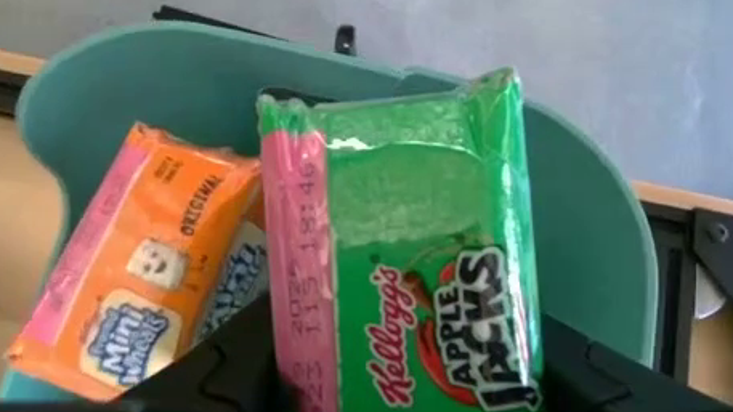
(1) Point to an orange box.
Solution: x=132, y=284
